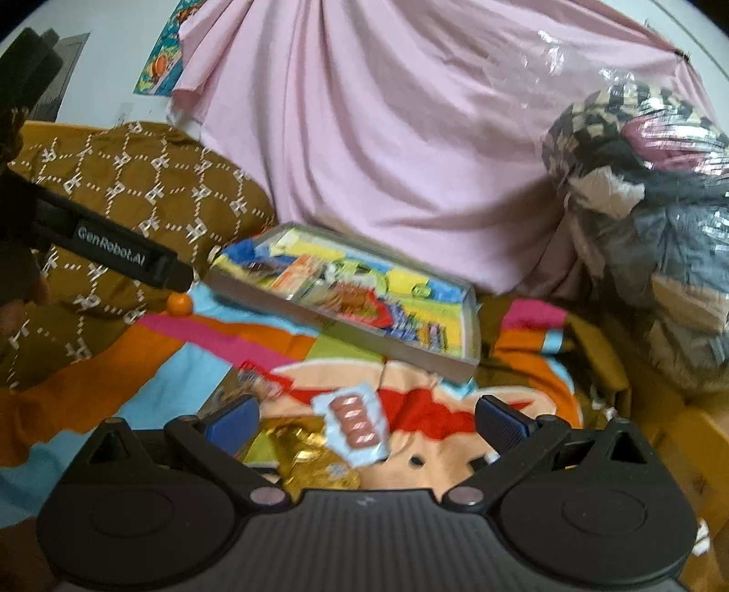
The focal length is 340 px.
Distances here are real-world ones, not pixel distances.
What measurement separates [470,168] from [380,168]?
0.586ft

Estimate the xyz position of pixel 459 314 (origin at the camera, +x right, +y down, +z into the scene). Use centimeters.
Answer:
(15.1, -0.4, 54.6)

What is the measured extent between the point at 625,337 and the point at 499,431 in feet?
1.617

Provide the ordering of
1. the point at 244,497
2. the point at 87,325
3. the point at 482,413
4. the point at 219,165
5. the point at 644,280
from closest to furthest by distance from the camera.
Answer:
the point at 244,497, the point at 482,413, the point at 87,325, the point at 644,280, the point at 219,165

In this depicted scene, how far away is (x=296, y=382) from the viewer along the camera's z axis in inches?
13.77

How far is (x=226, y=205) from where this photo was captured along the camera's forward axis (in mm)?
475

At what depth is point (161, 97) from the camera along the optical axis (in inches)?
24.62

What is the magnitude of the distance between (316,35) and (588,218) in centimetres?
64.3

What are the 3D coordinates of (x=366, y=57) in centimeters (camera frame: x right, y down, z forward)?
(-0.2, -52.3, 53.3)

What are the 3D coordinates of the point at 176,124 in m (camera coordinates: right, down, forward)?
(-0.465, -0.468, 0.624)

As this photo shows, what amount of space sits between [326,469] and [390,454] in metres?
0.064

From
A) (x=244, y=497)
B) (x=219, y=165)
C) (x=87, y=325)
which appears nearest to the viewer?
(x=244, y=497)

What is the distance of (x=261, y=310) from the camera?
1.339 feet

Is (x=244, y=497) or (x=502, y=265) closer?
(x=244, y=497)

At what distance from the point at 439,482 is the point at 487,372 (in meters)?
0.180

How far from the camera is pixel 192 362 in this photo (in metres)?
0.317

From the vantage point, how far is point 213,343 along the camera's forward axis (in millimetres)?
344

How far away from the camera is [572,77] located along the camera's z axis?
394 mm

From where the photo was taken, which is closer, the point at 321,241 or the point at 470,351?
the point at 470,351

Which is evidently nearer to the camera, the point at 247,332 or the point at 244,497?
the point at 244,497

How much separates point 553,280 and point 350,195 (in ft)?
1.387

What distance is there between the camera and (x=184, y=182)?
0.442 metres

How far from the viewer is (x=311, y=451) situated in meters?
0.281
